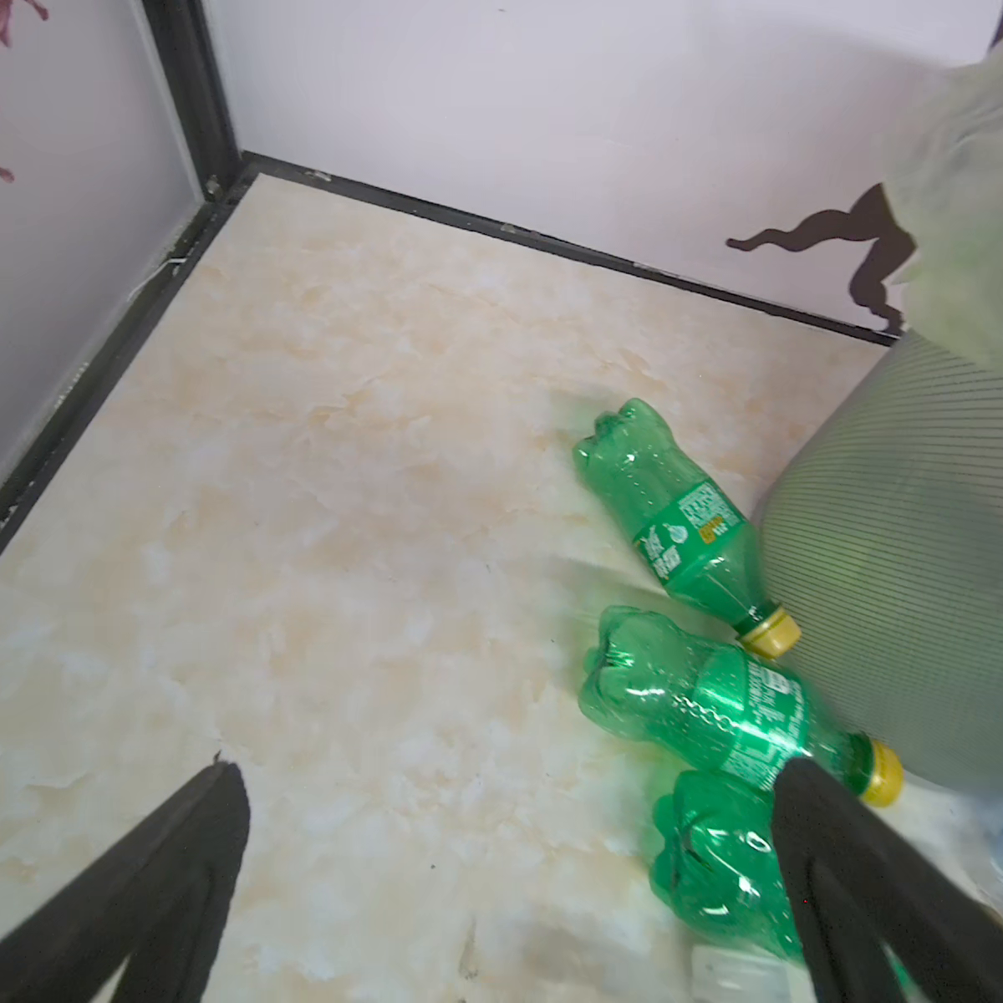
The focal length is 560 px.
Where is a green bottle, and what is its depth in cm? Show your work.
Location: (681, 520)
Edges: (651, 568), (731, 501)
Span in the image = sqrt((731 - 651)^2 + (568 - 501)^2) = 104 px
Real span: about 5.7 cm
Depth = focal length * real span / span in the image = 560 * 5.7 / 104 = 30.7 cm
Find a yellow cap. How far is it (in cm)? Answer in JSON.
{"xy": [771, 638], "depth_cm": 30.6}
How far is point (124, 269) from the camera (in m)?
0.43
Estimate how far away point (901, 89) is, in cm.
39.5
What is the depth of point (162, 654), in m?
0.29
